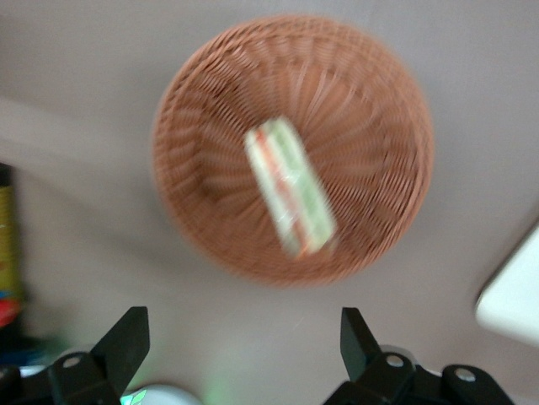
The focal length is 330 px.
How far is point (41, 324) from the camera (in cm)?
57.0
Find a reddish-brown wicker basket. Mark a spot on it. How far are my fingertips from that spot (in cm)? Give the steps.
Where the fingertips would meet: pixel (247, 311), depth ≈ 16.3 cm
Reddish-brown wicker basket: pixel (313, 71), depth ≈ 33.7 cm
Ahead = object depth - fingertip depth = 33.7 - 16.3 = 17.4 cm
Right of the fingertips ≈ 5.6 cm
Down from the fingertips ≈ -19.3 cm
Straight-line distance = √(ahead² + right² + down²) = √(17.4² + 5.6² + (-19.3)²) = 26.6 cm
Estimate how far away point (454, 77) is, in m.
0.338
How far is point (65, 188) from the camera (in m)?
0.445
